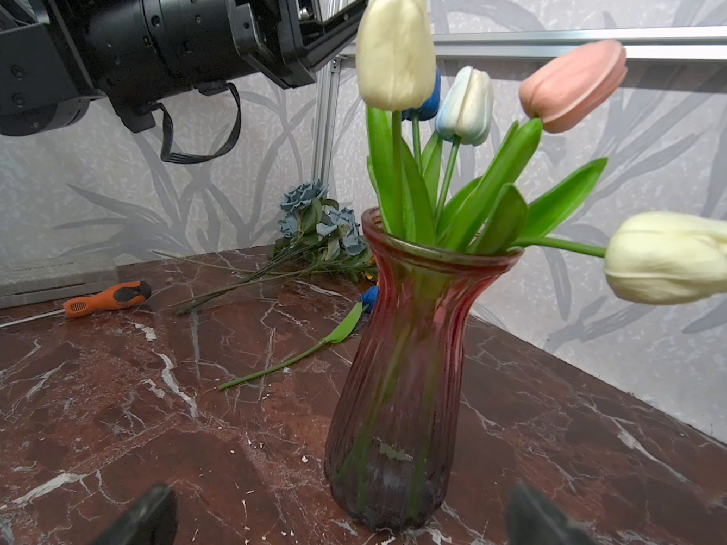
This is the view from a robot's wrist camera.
**If the photo were cut vertically halfway between the vase and the pink tulip at 576,81, would the vase be on the right or left piece?**
left

**Would you be wrong to say the cream tulip at 671,257 is in neither the centre nor the left of the picture?**
no

**Which way should the gripper move sideways to back away from the pink tulip at 576,81, right or left, from the camera's view?**
left

**Scanning upward from the bottom edge of the image, which of the vase or the cream tulip at 671,257 do you hit last?**
the cream tulip

**Sorting objects by depth in ascending order, with depth measured from the camera, which comes last, the cream tulip at 671,257 or the vase?**
the vase

**Which direction word would mislead someone about where the cream tulip at 671,257 is relative to the vase, left or right?**
left

